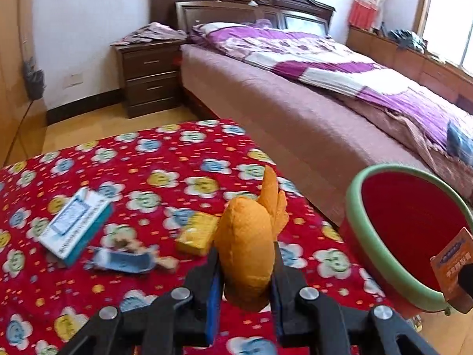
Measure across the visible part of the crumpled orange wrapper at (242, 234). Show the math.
True size ~ 2.3 cm
Endpoints: (217, 228), (273, 242)
Apparent size = sqrt((273 - 217)**2 + (242 - 228)**2) = 58 px
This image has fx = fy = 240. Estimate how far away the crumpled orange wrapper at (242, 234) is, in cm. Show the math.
Depth = focal length * true size / apparent size = 240 * 2.3 / 58 = 9.5 cm
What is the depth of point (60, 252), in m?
0.179
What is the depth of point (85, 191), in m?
0.240
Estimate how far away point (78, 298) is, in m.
0.167
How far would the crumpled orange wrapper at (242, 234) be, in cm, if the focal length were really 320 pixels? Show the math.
Depth = focal length * true size / apparent size = 320 * 2.3 / 58 = 12.7 cm
